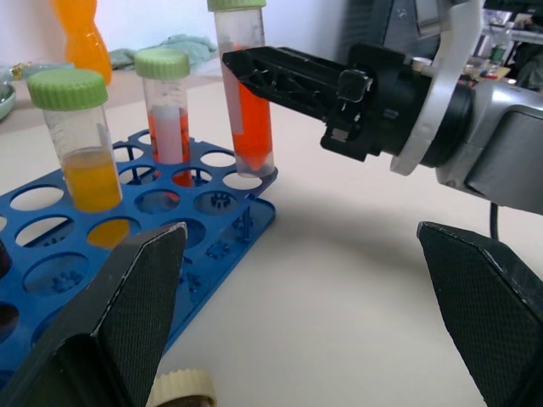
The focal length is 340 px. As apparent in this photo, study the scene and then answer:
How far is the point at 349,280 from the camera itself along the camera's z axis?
0.720 ft

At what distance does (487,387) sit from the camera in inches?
2.75

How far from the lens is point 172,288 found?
0.089 metres

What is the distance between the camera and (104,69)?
51.4 cm

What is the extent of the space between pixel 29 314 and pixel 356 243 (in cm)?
19.9

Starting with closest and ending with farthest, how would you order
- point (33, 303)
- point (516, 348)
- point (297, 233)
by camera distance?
point (516, 348) → point (33, 303) → point (297, 233)

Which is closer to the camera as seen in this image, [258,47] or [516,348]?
[516,348]

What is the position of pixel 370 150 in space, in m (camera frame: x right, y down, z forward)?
(0.055, -0.030, 0.187)

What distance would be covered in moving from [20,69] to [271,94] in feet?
1.226

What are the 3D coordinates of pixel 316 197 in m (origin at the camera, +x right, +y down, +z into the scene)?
(0.040, -0.007, 0.295)

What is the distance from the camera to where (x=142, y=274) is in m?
0.071

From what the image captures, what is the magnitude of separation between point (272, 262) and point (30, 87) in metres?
0.165

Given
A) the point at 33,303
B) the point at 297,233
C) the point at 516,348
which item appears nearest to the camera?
the point at 516,348

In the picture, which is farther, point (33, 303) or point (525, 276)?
point (33, 303)

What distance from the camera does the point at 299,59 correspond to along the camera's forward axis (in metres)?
0.175

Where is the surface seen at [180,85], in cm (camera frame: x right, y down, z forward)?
(-6.0, -7.9, 22.1)

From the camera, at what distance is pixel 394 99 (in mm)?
166

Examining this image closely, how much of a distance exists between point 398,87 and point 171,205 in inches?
6.08

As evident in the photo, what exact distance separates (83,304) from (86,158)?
0.141 meters

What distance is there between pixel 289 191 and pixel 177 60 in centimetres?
14.1

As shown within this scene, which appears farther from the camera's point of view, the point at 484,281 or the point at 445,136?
the point at 445,136

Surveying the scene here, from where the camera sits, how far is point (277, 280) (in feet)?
0.710

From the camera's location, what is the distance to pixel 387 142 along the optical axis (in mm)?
180
